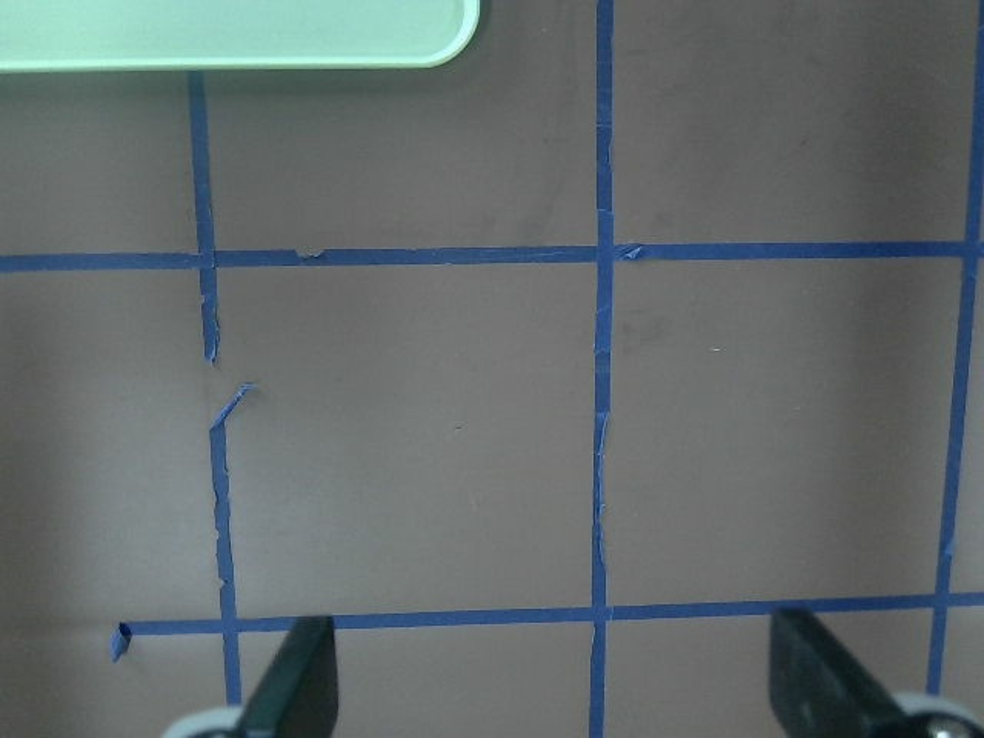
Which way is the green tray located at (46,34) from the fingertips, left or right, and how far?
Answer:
left: 27.2 cm
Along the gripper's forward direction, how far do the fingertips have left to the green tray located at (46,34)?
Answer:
about 26.9 cm
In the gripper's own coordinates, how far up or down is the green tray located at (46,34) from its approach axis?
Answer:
up: 22.4 cm
